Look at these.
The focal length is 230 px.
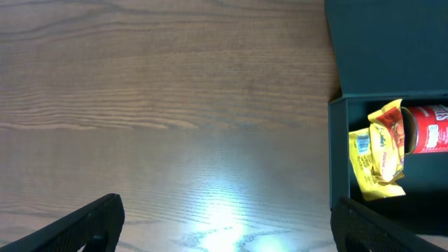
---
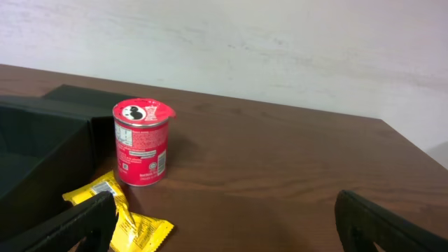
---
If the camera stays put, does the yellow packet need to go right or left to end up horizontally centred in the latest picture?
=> Right
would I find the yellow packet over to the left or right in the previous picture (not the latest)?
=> Right
